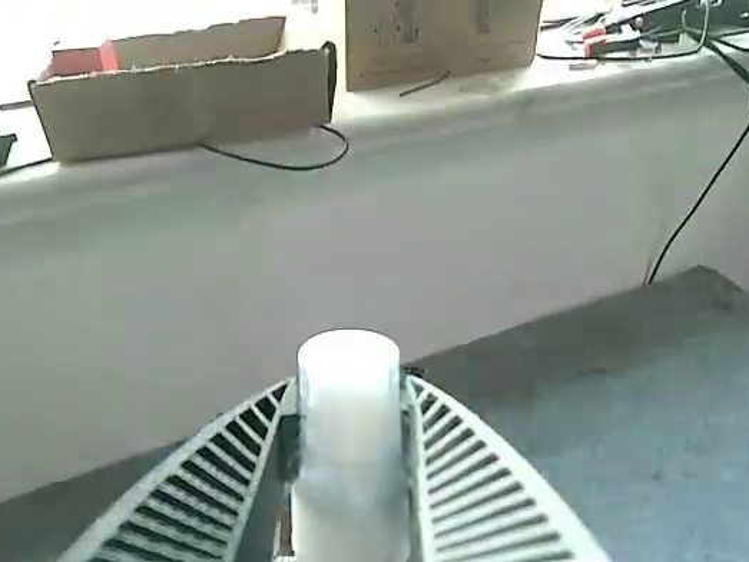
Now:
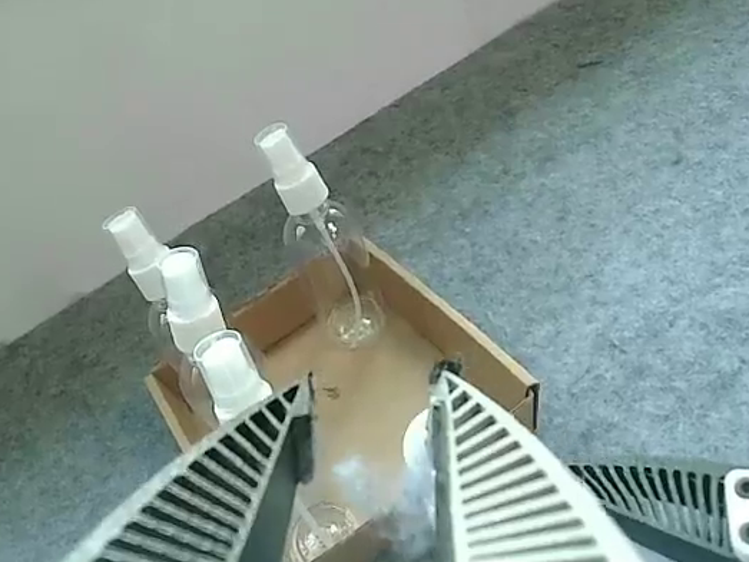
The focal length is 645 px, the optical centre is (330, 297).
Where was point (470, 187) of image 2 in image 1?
hidden
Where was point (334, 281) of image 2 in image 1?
hidden
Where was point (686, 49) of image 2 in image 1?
[678, 380]
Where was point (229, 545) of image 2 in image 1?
on the gripper
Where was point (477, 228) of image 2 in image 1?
hidden
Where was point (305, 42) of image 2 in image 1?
[377, 297]
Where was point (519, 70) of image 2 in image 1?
[540, 358]
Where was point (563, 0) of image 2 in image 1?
[585, 308]
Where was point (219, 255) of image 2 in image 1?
hidden
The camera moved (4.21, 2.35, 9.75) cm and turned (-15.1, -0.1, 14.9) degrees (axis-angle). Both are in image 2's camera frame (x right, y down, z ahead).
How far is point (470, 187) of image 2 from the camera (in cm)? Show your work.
Same point in image 1: hidden, so can't triangulate
Depth ≈ 45.9 cm
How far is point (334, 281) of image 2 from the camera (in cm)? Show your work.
Same point in image 1: hidden, so can't triangulate
Depth ≈ 35.4 cm
